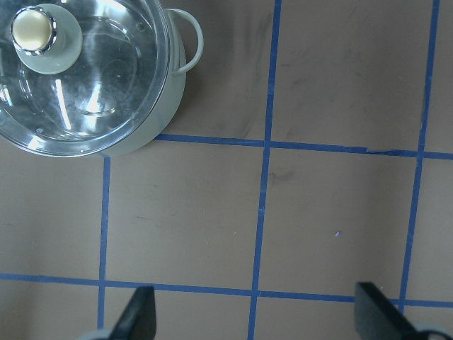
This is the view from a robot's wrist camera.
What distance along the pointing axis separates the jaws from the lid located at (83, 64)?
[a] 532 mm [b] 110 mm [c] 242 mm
c

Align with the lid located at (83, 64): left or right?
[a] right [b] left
b

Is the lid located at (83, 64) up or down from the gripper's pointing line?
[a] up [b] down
a

